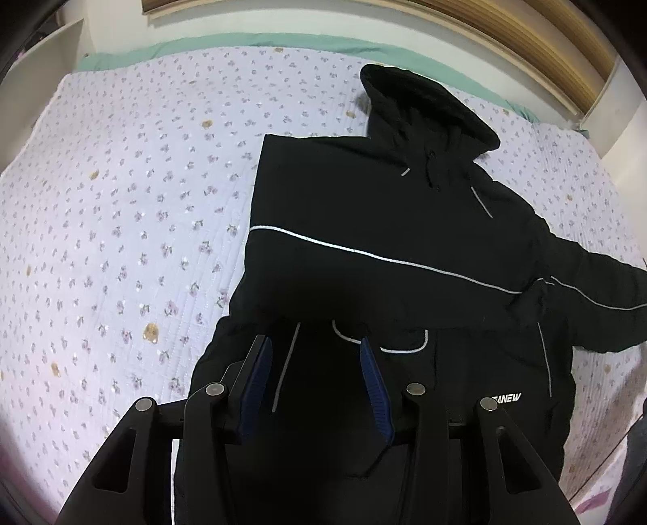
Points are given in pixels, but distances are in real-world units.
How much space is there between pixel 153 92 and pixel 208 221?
45.1cm

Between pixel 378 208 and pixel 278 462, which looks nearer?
pixel 278 462

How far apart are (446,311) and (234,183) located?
30.6 centimetres

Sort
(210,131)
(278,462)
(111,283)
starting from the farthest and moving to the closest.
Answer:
(210,131) > (111,283) > (278,462)

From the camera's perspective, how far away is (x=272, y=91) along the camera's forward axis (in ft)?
1.26

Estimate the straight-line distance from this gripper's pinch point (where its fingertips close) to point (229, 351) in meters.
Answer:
0.12

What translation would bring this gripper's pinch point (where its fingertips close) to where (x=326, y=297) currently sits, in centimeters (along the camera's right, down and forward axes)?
(0.8, -1.3, 11.8)

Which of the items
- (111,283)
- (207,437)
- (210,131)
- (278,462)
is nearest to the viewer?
(207,437)

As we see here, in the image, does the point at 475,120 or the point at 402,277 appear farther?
the point at 475,120

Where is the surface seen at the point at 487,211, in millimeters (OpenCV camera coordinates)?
(265, -100, 320)

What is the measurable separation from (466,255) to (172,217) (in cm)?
38.1

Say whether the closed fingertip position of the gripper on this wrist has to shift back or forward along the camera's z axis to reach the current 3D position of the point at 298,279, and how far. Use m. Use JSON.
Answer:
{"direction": "forward", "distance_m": 0.118}

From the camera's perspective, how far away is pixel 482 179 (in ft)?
1.11

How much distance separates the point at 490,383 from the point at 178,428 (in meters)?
0.32

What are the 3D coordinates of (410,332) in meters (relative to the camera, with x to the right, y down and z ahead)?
(0.096, 0.061, 0.249)

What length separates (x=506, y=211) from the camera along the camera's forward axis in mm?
324

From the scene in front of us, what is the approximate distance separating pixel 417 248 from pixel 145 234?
338 mm

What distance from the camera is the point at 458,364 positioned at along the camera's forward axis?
239mm

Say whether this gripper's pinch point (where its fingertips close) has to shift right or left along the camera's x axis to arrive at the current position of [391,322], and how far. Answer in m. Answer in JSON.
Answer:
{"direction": "right", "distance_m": 0.075}

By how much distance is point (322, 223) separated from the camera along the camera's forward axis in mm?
275

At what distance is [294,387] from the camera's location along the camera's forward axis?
0.701 feet

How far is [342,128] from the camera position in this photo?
37.2cm

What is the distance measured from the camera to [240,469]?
173mm

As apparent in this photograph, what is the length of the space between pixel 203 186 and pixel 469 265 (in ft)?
1.19

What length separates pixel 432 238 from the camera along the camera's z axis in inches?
11.49

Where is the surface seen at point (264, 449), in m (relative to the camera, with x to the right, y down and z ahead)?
(-0.051, 0.160, 0.186)
